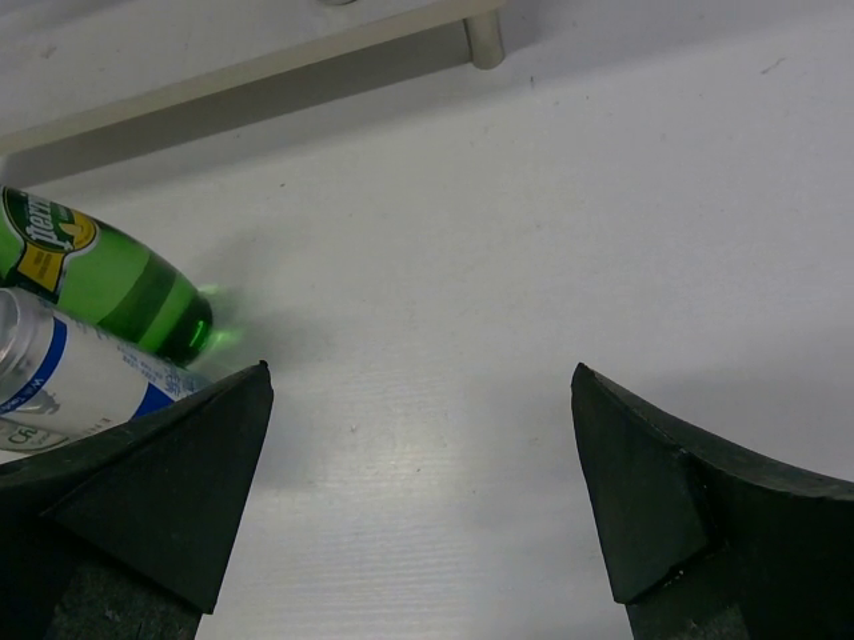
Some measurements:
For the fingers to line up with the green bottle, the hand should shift seventeen centimetres to the left.
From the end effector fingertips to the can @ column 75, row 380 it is seventeen centimetres.
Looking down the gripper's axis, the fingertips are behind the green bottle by eleven centimetres.
